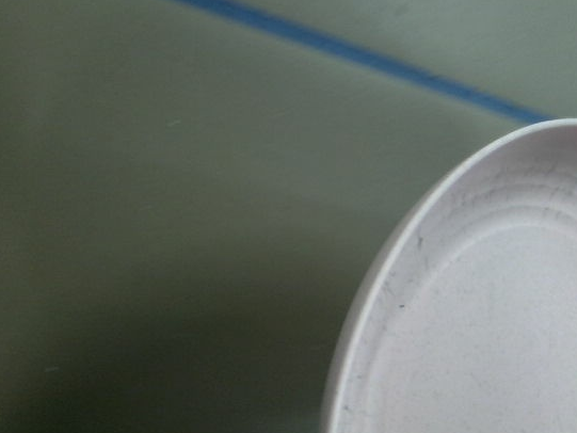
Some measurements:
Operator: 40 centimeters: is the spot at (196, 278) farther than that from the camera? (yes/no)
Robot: no
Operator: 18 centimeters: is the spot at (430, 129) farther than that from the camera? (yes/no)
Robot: yes
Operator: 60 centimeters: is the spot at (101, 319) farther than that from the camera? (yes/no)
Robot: no
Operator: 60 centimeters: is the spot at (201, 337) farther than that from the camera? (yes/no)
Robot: no
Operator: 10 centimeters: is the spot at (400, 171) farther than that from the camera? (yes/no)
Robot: yes
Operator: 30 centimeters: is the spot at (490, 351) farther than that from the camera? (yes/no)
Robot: no
